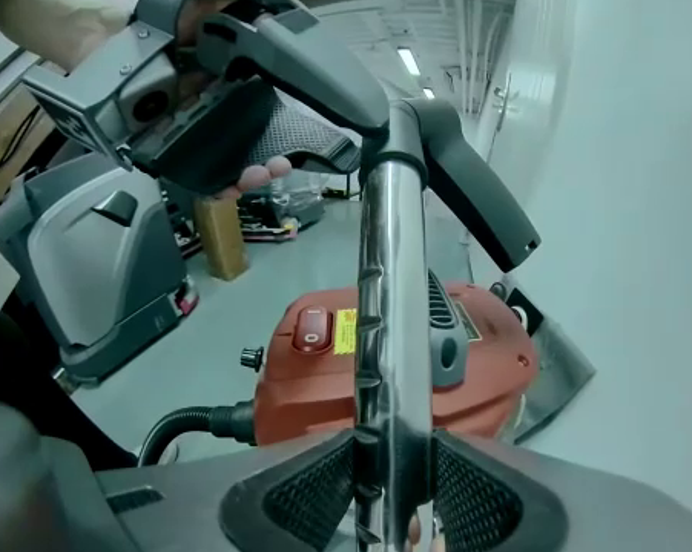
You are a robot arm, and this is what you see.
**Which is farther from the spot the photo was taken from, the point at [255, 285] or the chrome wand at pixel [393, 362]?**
point at [255, 285]

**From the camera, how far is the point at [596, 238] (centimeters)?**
20.4

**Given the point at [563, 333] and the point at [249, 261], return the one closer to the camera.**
point at [563, 333]

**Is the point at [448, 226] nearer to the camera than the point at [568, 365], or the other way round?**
point at [568, 365]

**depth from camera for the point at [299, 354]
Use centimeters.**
19.1

